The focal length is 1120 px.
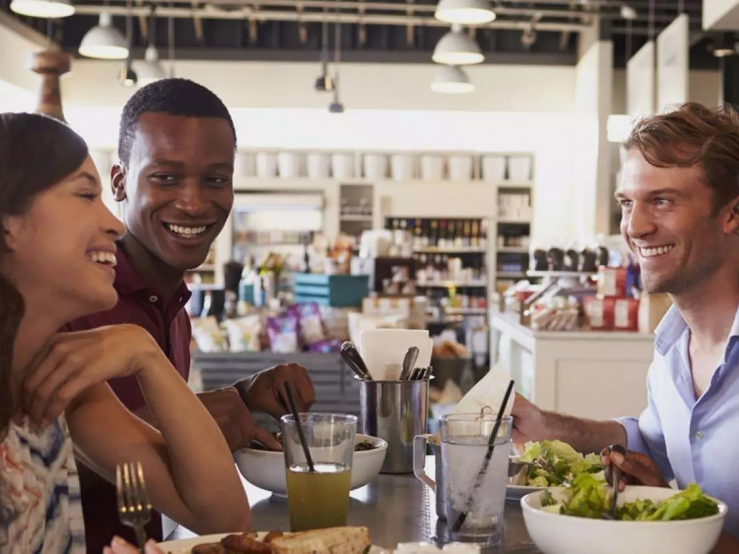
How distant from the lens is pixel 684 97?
24.1ft

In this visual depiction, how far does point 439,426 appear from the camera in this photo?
1.53 metres

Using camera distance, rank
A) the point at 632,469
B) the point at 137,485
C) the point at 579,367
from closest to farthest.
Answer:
the point at 137,485 < the point at 632,469 < the point at 579,367

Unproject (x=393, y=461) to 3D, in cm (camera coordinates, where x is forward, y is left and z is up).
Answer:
(207, -4, -34)

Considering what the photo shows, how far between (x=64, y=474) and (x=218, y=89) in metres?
11.0

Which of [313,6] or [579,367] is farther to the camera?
[313,6]

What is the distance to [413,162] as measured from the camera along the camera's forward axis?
1257cm

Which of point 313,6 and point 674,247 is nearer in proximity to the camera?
point 674,247

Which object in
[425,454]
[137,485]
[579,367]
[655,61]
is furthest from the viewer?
[655,61]

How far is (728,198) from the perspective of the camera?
7.30 feet

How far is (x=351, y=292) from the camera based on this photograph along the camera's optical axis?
20.0ft

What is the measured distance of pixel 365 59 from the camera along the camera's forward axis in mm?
12289

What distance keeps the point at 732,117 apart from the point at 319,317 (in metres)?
3.62

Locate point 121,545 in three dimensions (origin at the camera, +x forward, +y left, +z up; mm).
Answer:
(1236, 271, -293)

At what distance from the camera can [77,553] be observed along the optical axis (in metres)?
1.60

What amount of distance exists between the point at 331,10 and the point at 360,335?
399 inches

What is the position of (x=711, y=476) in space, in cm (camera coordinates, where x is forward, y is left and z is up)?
(205, -64, -37)

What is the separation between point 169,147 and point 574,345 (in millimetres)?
3847

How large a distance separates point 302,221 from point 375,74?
1.81 m

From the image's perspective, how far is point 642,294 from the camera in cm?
595

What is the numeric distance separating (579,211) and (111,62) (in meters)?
5.33

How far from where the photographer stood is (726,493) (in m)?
2.01
